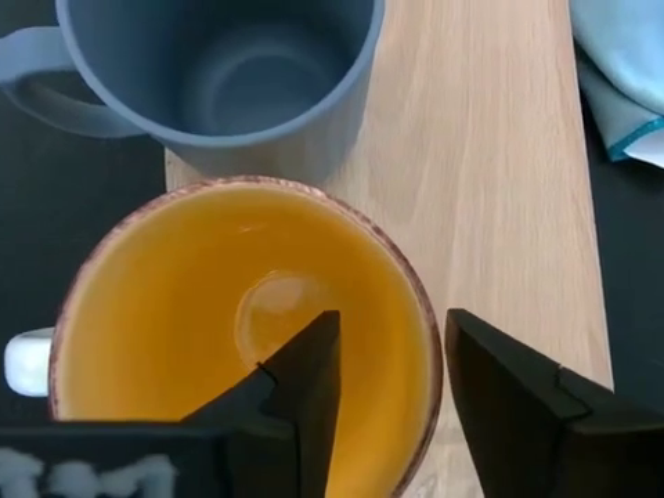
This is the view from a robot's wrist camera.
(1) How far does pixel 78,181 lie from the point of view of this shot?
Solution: 9.7 inches
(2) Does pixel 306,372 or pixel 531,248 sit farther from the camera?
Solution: Pixel 531,248
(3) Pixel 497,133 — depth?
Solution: 8.2 inches
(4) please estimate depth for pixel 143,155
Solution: 9.8 inches
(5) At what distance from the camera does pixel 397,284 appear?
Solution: 4.0 inches
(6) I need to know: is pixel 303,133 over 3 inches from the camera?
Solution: Yes
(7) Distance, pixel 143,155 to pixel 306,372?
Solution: 8.5 inches
